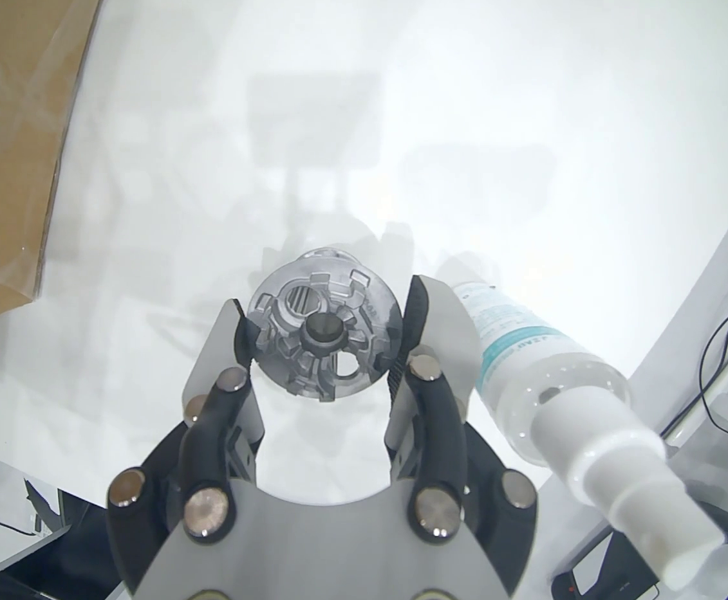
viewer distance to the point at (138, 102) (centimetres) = 14.6
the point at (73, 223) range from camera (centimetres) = 16.7
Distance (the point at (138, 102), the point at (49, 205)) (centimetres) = 8.4
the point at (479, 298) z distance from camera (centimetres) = 15.9
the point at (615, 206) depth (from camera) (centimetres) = 16.7
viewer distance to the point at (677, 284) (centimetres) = 18.2
